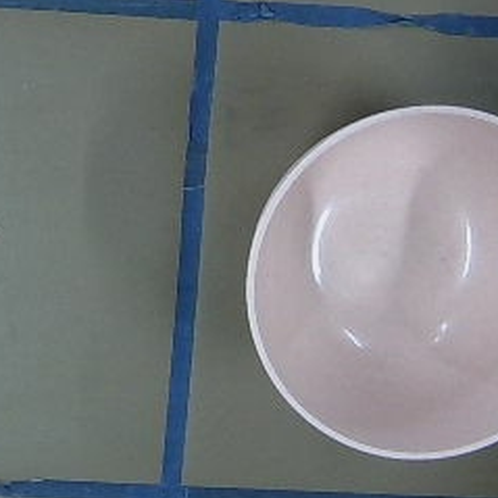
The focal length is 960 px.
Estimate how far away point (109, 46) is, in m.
0.442
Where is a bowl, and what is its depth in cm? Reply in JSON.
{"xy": [430, 278], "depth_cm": 45.9}
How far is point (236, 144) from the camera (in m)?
0.452
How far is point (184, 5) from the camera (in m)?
0.441
